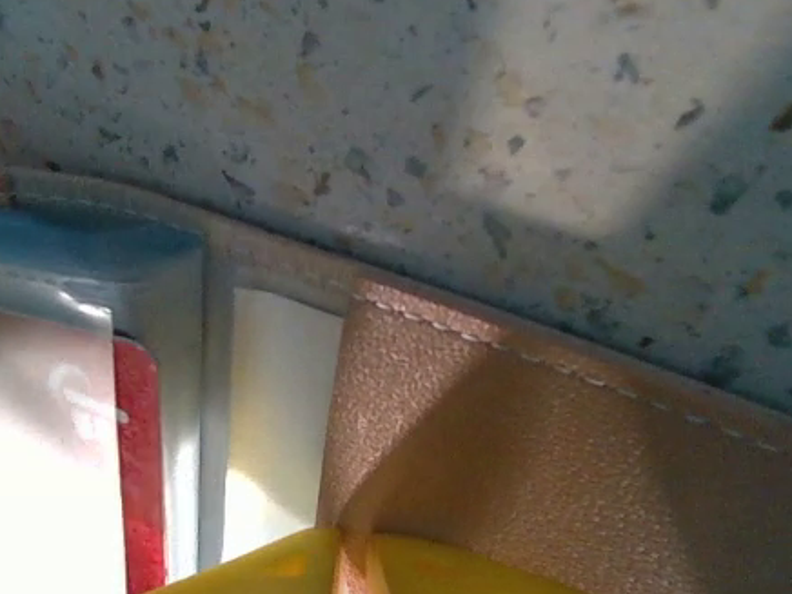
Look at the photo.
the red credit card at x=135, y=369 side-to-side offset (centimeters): left: 2.4
